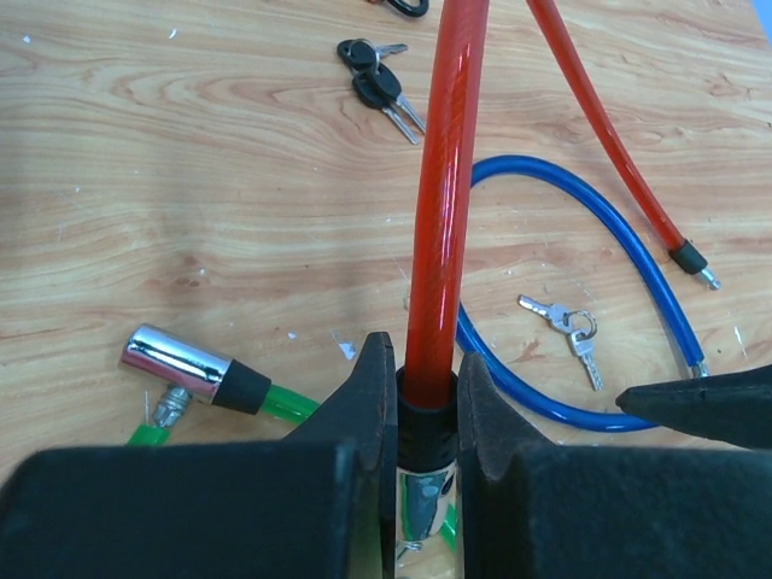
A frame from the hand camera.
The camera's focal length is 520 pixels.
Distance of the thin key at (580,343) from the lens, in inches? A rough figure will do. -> 13 inches
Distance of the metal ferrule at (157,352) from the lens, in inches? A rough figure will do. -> 8 inches
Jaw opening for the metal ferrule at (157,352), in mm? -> 17 millimeters
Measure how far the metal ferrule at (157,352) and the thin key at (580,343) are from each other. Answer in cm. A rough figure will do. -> 24 centimeters
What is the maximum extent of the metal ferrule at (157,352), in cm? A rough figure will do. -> 4 centimeters
